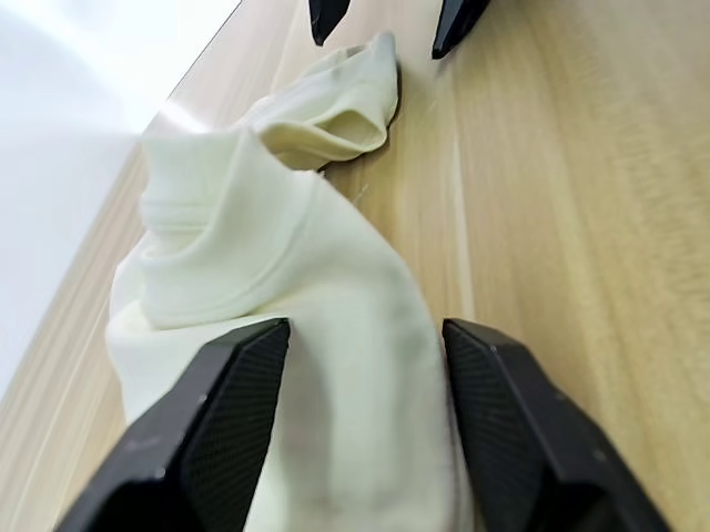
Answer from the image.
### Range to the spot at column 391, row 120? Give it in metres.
0.171m.

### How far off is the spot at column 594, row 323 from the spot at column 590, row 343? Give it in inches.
0.2in.

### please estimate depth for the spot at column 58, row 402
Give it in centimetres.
27.1cm.

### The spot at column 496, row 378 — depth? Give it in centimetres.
6.6cm.

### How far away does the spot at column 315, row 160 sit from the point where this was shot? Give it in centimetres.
17.2cm.

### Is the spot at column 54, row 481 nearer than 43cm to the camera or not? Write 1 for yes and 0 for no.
1

